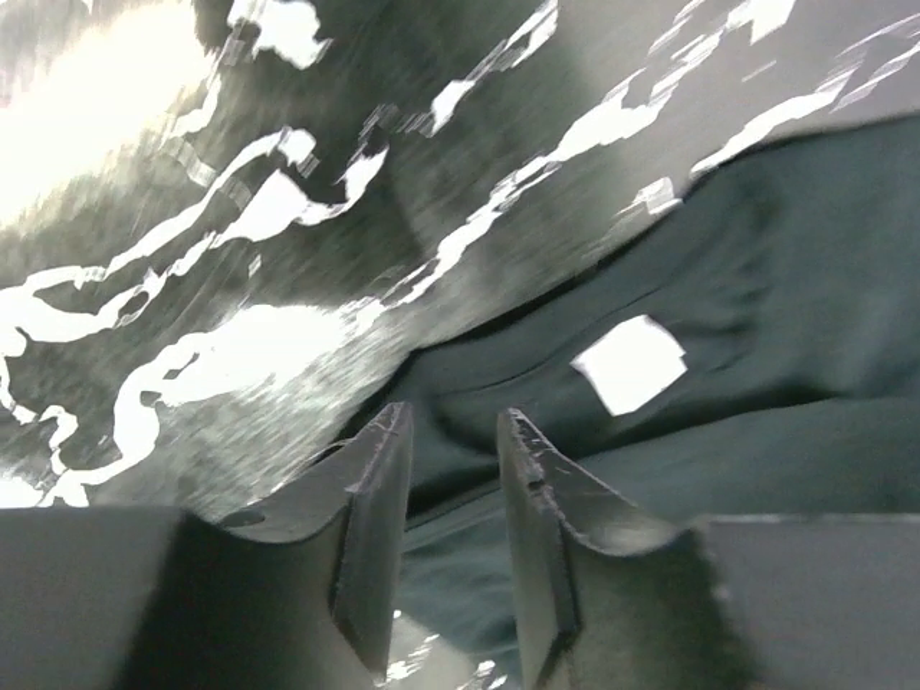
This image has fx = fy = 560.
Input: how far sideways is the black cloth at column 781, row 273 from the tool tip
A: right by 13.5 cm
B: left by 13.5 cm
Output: A
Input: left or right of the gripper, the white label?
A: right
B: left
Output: A
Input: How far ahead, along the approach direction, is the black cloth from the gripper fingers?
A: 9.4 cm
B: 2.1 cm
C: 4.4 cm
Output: A
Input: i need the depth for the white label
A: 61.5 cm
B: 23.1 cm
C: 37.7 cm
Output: B
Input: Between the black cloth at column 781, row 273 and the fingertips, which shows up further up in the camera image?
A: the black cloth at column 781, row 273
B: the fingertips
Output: A
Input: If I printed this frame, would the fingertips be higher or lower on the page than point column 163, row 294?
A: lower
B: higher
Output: A
